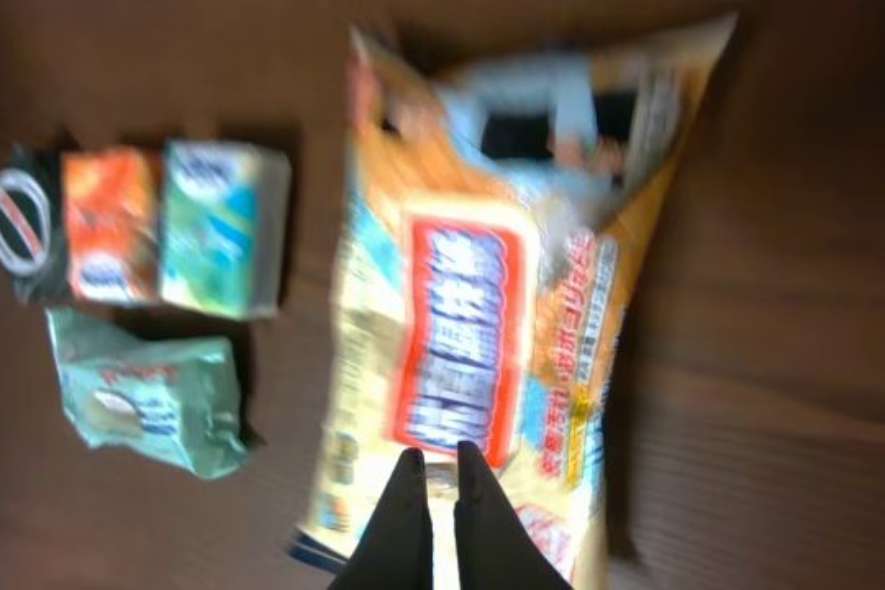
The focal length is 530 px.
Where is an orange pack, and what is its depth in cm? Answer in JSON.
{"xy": [108, 177], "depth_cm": 25.8}
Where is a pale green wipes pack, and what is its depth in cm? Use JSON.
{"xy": [153, 395], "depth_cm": 24.3}
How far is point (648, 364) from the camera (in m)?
0.200
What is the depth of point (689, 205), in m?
0.191
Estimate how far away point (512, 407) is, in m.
0.181
